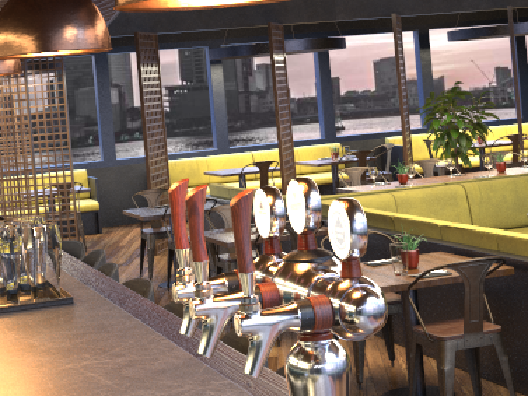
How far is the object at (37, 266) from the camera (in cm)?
331.7
